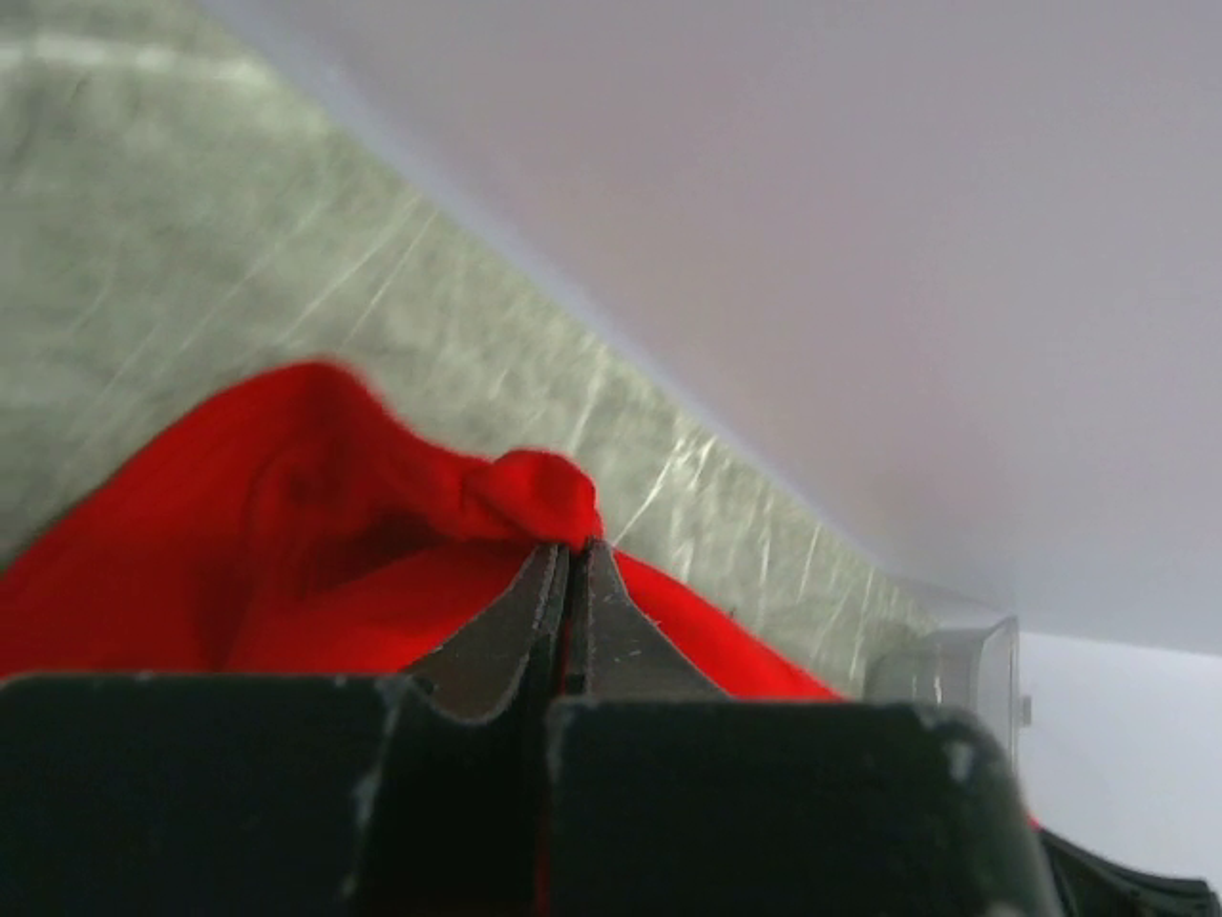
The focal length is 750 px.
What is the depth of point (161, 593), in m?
0.17
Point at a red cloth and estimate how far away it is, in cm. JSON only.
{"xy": [287, 533], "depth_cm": 19.4}
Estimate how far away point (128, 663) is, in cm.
16.5
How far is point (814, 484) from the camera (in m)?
0.47
